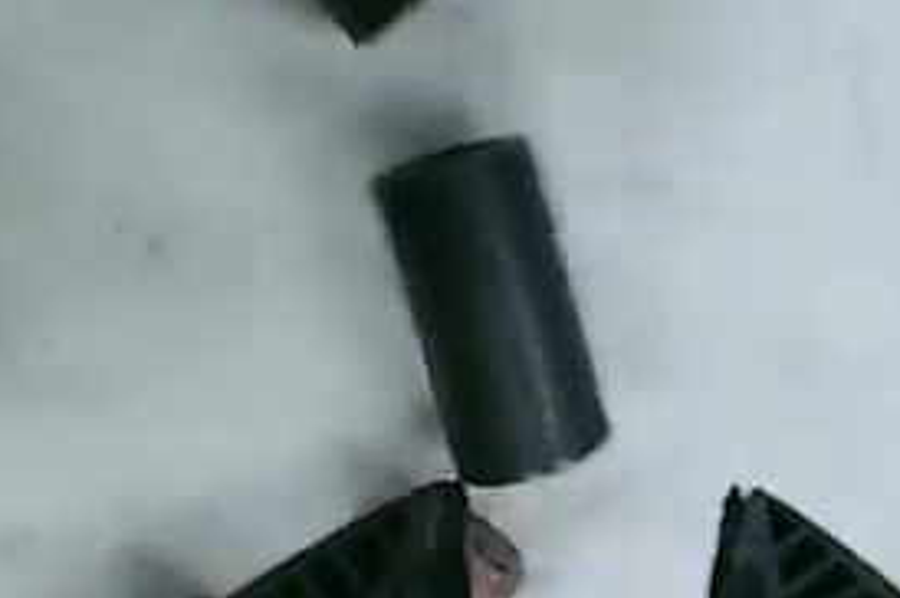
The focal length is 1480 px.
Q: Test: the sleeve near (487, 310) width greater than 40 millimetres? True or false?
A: false
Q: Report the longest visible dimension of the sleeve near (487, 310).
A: approx. 35 millimetres
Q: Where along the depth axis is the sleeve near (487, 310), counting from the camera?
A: approx. 152 millimetres
